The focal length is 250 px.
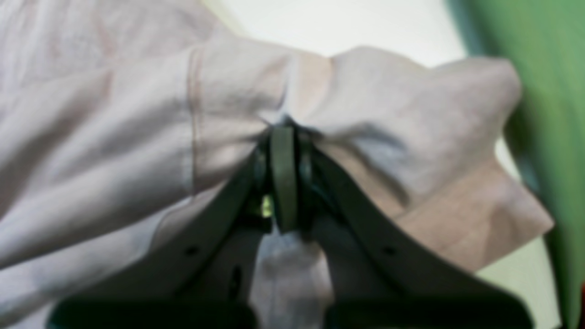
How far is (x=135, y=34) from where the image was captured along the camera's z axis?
0.393 ft

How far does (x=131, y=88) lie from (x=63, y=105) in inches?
1.30

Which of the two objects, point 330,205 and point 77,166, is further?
point 77,166

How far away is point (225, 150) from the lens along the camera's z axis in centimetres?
11.4

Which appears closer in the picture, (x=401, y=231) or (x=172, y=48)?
(x=401, y=231)

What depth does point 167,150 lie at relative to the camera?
0.111 meters

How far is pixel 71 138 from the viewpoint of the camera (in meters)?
0.117

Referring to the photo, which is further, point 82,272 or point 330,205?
point 82,272

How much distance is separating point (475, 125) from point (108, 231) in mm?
174

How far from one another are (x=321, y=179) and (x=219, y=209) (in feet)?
0.118

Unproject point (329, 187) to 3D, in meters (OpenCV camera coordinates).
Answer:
(0.012, 0.007, 0.083)

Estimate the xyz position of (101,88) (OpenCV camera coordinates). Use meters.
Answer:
(-0.093, -0.037, 0.120)

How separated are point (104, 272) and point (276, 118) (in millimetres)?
108

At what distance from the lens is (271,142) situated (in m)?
0.100

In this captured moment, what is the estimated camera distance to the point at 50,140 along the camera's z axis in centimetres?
11.6

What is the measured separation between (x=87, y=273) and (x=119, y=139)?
0.213ft

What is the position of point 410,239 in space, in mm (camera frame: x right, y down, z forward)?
(29, 18, 62)

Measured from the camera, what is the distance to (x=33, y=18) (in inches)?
4.58

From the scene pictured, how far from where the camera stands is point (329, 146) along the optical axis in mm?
113

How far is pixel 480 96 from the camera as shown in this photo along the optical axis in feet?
0.349
